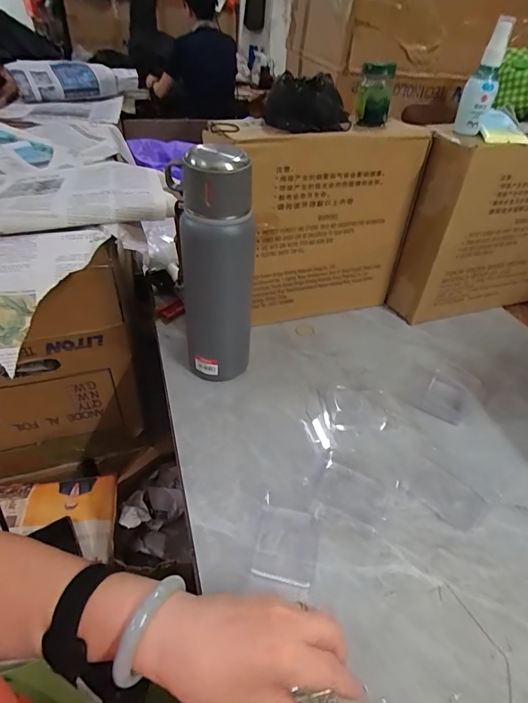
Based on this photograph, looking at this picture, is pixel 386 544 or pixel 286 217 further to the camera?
pixel 286 217

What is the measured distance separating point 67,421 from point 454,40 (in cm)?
92.2

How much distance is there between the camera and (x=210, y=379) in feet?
1.742

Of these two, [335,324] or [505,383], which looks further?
[335,324]

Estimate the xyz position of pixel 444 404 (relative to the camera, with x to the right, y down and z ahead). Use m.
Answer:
(0.233, 0.068, 0.514)

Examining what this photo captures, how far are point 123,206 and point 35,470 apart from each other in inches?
21.38

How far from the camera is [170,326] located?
2.032ft

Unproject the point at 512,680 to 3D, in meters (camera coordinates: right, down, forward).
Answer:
(0.190, 0.251, 0.305)

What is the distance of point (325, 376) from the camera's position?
0.551 metres

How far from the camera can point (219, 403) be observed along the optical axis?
0.504 m

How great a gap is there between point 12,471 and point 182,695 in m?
0.671

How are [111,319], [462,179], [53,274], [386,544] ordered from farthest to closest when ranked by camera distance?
1. [111,319]
2. [462,179]
3. [53,274]
4. [386,544]

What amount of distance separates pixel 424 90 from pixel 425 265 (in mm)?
331

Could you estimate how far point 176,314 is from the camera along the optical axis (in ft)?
2.065

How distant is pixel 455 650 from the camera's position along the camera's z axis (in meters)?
0.318

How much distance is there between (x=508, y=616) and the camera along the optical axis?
0.338m

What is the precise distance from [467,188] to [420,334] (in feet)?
0.719

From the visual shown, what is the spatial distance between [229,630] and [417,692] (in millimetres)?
161

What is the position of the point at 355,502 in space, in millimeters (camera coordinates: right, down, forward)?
(94, 156, 410)

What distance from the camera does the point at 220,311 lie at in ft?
1.562

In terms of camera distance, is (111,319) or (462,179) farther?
(111,319)

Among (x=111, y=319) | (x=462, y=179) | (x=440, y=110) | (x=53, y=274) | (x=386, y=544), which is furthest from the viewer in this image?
(x=440, y=110)

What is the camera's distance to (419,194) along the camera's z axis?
58.1 cm
